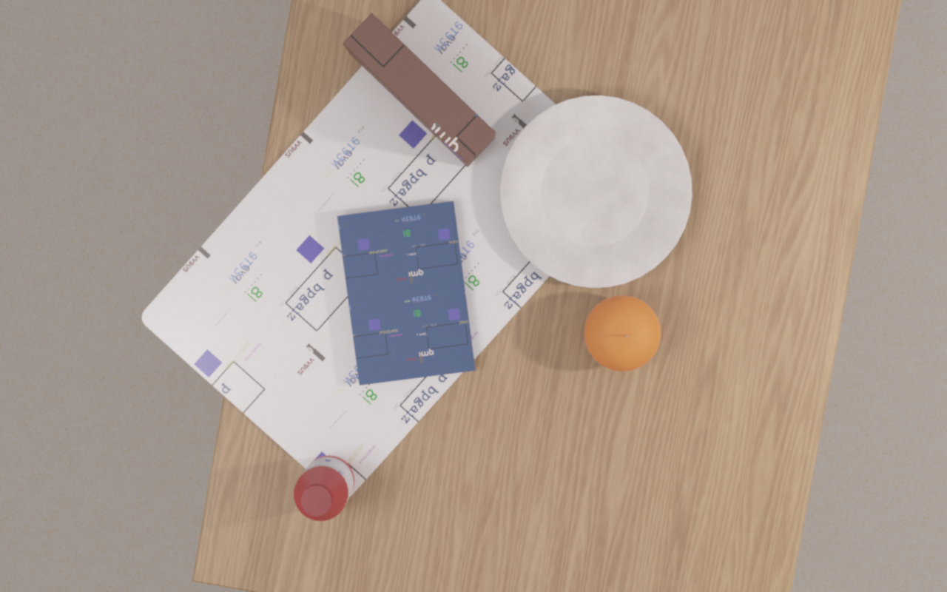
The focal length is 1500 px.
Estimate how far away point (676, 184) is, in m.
1.553
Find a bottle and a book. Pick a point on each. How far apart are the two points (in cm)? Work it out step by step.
Bottle: at (324, 488), depth ≈ 145.8 cm
Book: at (406, 293), depth ≈ 156.0 cm
Difference across the image ≈ 20.4 cm
Depth difference = 156.0 − 145.8 = 10.2 cm
Straight-line distance = √(difference across the image² + depth difference²) = √(20.4² + 10.2²) = 22.8 cm
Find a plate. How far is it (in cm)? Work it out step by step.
Location: (595, 191)
Edges: (528, 259), (663, 123)
Size in pixels = √((663 − 528)² + (259 − 123)²) = 192 px
Real size ≈ 19.8 cm
Distance = focal length × real size / size in pixels = 1500 × 19.8 / 192 = 154.7 cm
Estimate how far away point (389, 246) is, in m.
1.558
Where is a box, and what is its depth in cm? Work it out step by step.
Location: (419, 89)
Edges: (356, 29), (483, 151)
Size in pixels = √((483 − 356)² + (151 − 29)²) = 176 px
Real size ≈ 17.3 cm
Distance = focal length × real size / size in pixels = 1500 × 17.3 / 176 = 147.4 cm
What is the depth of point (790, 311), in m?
1.576
